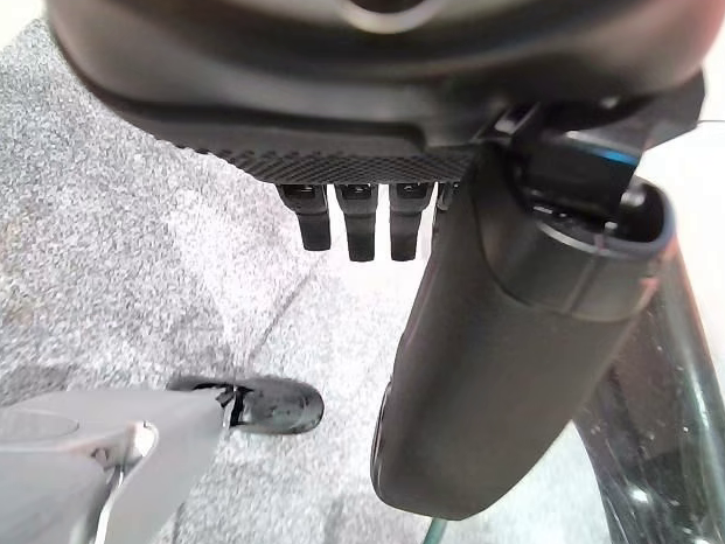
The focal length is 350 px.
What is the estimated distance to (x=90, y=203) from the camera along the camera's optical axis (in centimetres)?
47.4

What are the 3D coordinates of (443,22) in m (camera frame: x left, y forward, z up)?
(-0.010, 0.043, 0.030)

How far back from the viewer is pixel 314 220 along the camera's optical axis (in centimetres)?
15.7

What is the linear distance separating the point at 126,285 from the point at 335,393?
0.30m

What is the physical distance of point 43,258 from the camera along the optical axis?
441mm

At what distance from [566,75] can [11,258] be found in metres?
0.58

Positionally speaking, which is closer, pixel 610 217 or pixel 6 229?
pixel 610 217

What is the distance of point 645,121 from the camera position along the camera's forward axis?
4.8 centimetres

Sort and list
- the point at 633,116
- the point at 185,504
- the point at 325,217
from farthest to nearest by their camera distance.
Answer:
the point at 185,504 → the point at 325,217 → the point at 633,116

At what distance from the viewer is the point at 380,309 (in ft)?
1.78

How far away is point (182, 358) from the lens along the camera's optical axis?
0.45 meters

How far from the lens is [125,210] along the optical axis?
48.3 cm

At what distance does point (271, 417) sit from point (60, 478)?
12.79 inches

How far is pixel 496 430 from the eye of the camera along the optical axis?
0.217 ft

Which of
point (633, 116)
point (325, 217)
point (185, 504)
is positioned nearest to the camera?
point (633, 116)

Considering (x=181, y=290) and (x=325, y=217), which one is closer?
(x=325, y=217)

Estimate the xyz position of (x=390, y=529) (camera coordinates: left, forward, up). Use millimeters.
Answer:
(-37, 460, -345)

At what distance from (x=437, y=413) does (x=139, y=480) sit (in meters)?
0.17

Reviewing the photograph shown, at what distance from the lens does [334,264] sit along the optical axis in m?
0.54

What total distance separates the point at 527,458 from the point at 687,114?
6.6cm

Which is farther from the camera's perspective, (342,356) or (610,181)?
(342,356)

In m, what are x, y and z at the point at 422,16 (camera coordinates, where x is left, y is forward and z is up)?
(-0.007, 0.042, 0.030)

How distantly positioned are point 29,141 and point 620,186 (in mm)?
648
